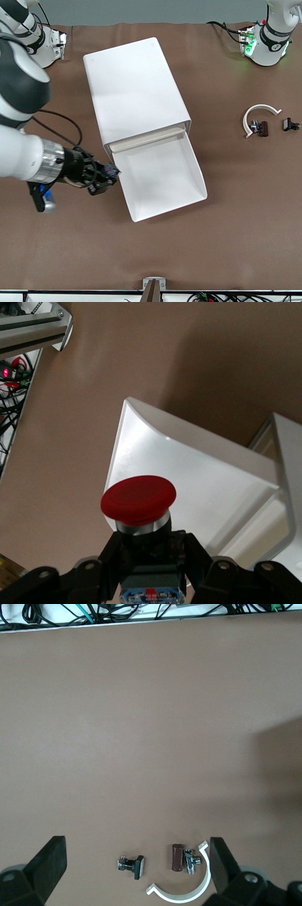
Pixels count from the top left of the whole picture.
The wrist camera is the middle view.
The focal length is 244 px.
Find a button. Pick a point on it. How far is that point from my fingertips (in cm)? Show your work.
Where the fingertips would meet: pixel (153, 542), depth ≈ 16.4 cm
Button: pixel (138, 499), depth ≈ 12.1 cm
Forward = object depth − fingertip depth = 12.1 − 16.4 = -4.3 cm
Right of the fingertips ≈ -0.5 cm
Down from the fingertips ≈ -3.7 cm
Total distance = √(forward² + right² + down²) = √((-4.3)² + (-0.5)² + (-3.7)²) = 5.7 cm
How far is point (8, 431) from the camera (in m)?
0.667
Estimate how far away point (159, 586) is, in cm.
12.5
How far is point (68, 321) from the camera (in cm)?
44.3
